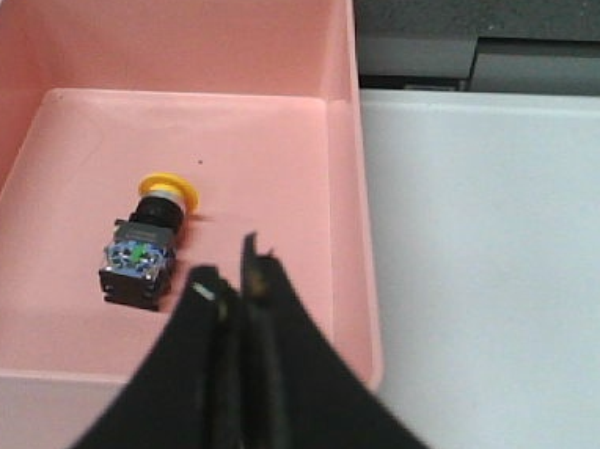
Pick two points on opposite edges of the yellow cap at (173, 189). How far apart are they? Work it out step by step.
Real size ≈ 3.7 cm
Edge pixels: (143, 179), (199, 199)
Size in the image = √((199 - 143)² + (199 - 179)²) = 59 px
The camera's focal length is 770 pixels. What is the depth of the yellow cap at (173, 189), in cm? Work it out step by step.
Distance = focal length × real size / size in the image = 770 × 3.7 / 59 = 48.3 cm
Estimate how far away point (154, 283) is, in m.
0.43
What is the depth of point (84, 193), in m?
0.52
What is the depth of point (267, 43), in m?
0.56
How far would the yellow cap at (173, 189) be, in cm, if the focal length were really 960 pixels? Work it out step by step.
Distance = focal length × real size / size in the image = 960 × 3.7 / 59 = 60.2 cm
